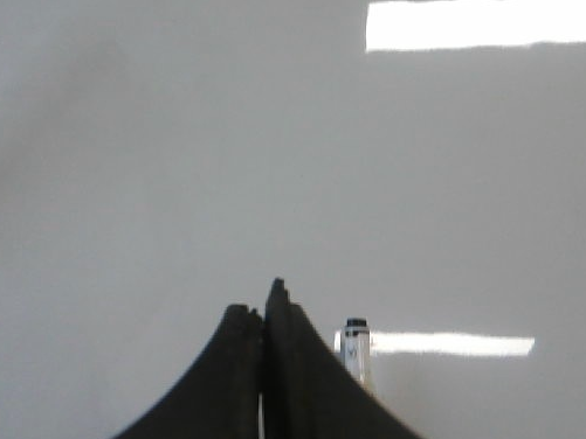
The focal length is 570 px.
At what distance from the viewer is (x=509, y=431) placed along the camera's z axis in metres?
0.367

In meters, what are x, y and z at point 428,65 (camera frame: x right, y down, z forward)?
(0.103, -0.118, 0.445)

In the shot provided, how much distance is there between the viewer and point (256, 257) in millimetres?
400

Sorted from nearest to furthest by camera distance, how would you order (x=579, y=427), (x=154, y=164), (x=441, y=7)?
(x=579, y=427), (x=154, y=164), (x=441, y=7)

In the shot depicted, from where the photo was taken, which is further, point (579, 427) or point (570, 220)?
point (570, 220)

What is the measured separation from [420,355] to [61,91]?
13.09 inches

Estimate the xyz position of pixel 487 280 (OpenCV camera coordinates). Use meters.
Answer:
(0.130, 0.041, 0.394)

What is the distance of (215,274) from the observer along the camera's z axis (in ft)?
1.302

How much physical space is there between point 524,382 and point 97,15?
16.56 inches

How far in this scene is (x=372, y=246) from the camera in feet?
1.316

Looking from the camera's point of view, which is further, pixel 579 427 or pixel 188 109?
pixel 188 109

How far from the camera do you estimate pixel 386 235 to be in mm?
404

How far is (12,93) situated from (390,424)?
0.456m

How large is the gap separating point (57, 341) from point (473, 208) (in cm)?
30.0

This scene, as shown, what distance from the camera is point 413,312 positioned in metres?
0.388

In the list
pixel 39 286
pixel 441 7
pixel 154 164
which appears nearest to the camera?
pixel 39 286

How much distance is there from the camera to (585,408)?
37.1 centimetres

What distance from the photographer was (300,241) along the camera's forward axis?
40.3cm

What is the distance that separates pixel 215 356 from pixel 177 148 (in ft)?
1.131

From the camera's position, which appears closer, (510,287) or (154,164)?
(510,287)

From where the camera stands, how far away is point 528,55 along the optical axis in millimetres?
446

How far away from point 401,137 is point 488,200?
0.248 feet

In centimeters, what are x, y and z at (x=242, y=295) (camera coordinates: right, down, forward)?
(-3.5, 5.3, 39.2)
